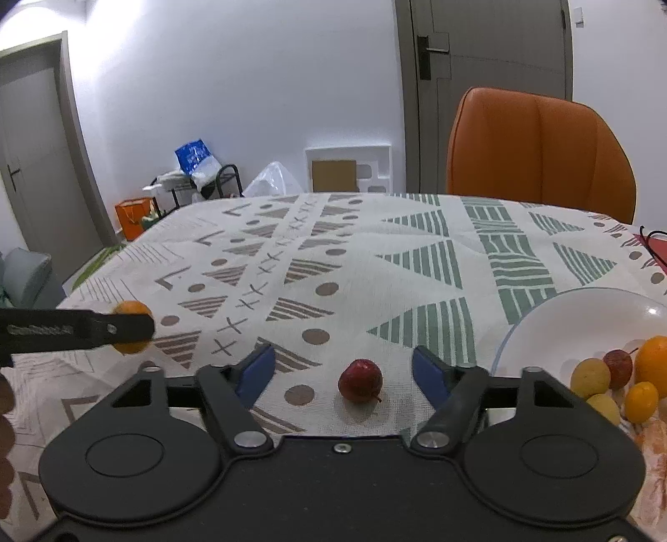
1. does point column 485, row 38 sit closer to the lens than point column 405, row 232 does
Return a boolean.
False
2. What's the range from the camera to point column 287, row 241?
12.7 inches
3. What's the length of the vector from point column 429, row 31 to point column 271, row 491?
64.1 inches
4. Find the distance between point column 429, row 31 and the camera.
42.6 inches
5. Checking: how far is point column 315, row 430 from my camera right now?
6.0 inches
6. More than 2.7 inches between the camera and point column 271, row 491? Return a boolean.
False
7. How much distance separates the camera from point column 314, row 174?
63.3 inches
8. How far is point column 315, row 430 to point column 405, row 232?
8.7 inches
